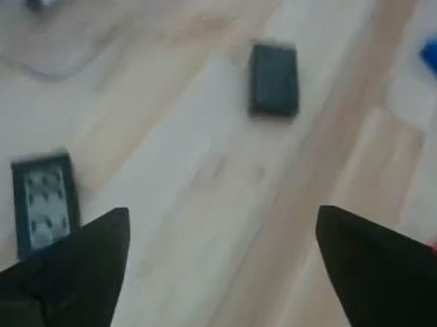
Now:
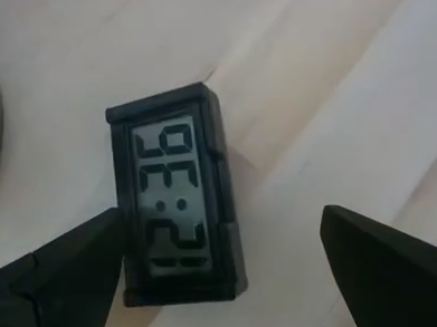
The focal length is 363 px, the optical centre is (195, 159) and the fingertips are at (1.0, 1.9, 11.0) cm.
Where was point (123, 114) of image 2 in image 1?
[19, 167]
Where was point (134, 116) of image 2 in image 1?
[27, 166]
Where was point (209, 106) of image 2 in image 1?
[70, 160]
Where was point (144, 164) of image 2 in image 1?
[31, 191]
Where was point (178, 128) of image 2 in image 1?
[52, 173]
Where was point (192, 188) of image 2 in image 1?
[60, 202]
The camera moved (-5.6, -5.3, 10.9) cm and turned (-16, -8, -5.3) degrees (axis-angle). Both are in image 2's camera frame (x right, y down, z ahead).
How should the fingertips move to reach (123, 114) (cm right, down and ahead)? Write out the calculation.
In image 1: (19, 167)
Lens distortion: small
Corrected for the turn = (19, 167) rotated by (16, 8, 5.3) degrees = (77, 52)
Disparity in y = 52 - 114 = -62 px
Pixels from centre = 52 - 159 = -107 px
Depth = (focal length × move down - pixels from centre × move ahead) / disparity = (363 × (-5.3) - (-107) × 10.9) / (-62) = (-1923.9 - (-1166.3)) / (-62) = -757.6 / (-62) = 12.2 cm
Right of the camera = (x - centre x) × depth / focal length = (123 - 195) × 12.2 / 363 = -2.4 cm
Down from the camera = (y - centre y) × depth / focal length = (114 - 159) × 12.2 / 363 = -1.5 cm
Offset = (right, down, depth) - fingertips = (-2.4, -1.5, 12.2) - (1.0, 1.9, 11.0) = (-3.4, -3.4, 1.2) cm
Would closing now pinch that exact spot? no
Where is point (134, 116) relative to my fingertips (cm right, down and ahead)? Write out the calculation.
In image 1: (27, 166)
Lens distortion: small
Corrected for the turn = (27, 166) rotated by (16, 8, 5.3) degrees = (85, 51)
Disparity in y = 51 - 116 = -65 px
Pixels from centre = 51 - 159 = -108 px
Depth = (focal length × move down - pixels from centre × move ahead) / disparity = (363 × (-5.3) - (-108) × 10.9) / (-65) = (-1923.9 - (-1177.2)) / (-65) = -746.7 / (-65) = 11.5 cm
Right of the camera = (x - centre x) × depth / focal length = (134 - 195) × 11.5 / 363 = -1.9 cm
Down from the camera = (y - centre y) × depth / focal length = (116 - 159) × 11.5 / 363 = -1.4 cm
Offset = (right, down, depth) - fingertips = (-1.9, -1.4, 11.5) - (1.0, 1.9, 11.0) = (-2.9, -3.3, 0.5) cm
Would closing now pinch that exact spot? no
